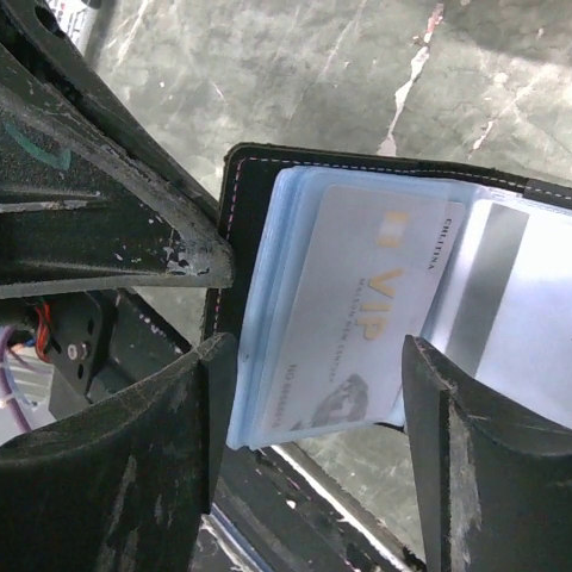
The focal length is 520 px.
the silvery VIP credit card located at [383, 235] lateral position vs fingertips	0.7 inches to the right
sideways move to the card holder located at [256, 161]	0.6 inches to the left
gripper approach distance the silvery VIP credit card located at [383, 235]	1.1 inches
